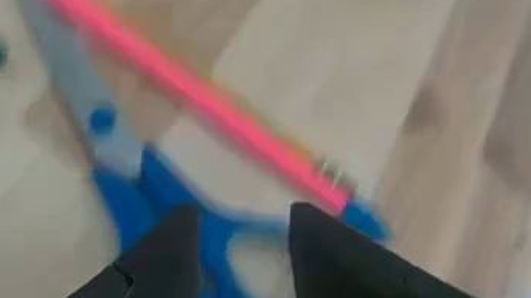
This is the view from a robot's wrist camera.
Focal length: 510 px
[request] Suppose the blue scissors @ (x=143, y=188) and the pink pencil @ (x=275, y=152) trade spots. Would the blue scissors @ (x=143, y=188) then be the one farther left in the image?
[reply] No
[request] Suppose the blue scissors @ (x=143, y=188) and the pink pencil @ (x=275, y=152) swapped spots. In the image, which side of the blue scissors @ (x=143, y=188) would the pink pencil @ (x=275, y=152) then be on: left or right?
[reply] Left
